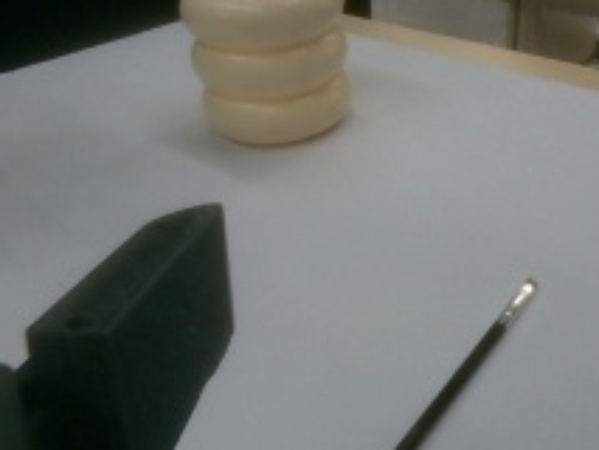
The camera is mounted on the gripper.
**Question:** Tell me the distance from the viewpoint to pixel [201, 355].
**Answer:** Estimated at 9.0cm.

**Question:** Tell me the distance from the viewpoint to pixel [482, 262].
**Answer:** Estimated at 28.8cm.

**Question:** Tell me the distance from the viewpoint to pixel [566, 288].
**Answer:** Estimated at 26.5cm.

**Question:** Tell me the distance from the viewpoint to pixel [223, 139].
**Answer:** Estimated at 42.9cm.

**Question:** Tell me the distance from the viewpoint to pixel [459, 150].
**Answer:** Estimated at 38.2cm.

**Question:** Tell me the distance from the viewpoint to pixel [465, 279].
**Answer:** Estimated at 28.0cm.

